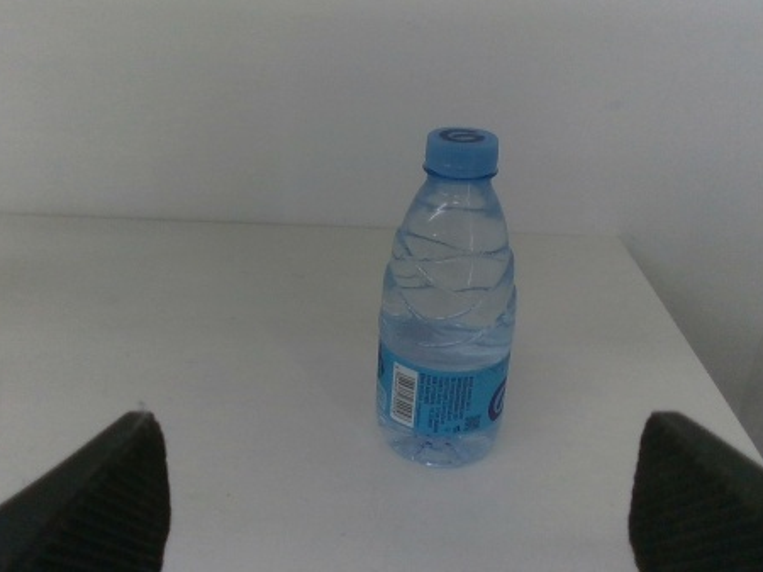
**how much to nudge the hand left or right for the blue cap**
right: 3.6 centimetres

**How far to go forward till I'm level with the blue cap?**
about 22.4 centimetres

